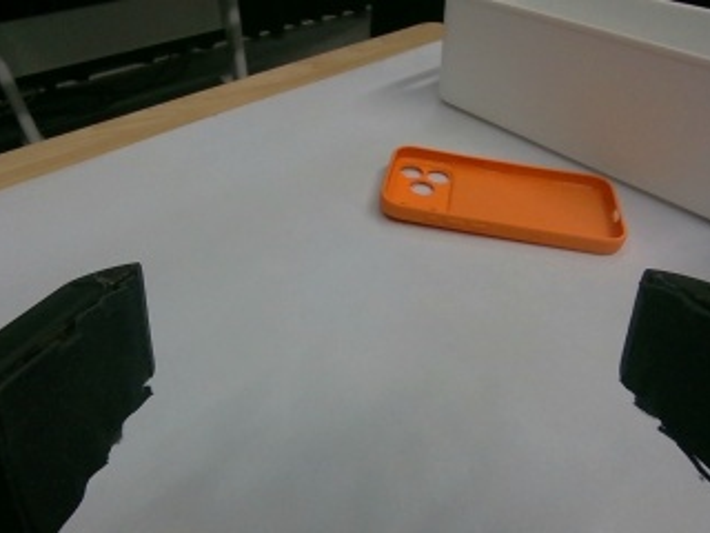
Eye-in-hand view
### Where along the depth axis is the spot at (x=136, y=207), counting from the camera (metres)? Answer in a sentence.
The depth of the spot at (x=136, y=207) is 0.321 m.

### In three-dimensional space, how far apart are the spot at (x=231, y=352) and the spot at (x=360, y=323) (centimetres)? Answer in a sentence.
Measured point to point, the spot at (x=231, y=352) and the spot at (x=360, y=323) are 6.7 cm apart.

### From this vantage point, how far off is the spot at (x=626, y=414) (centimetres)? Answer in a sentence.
From the lens, the spot at (x=626, y=414) is about 21.9 cm away.

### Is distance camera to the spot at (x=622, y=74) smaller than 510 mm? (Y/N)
Y

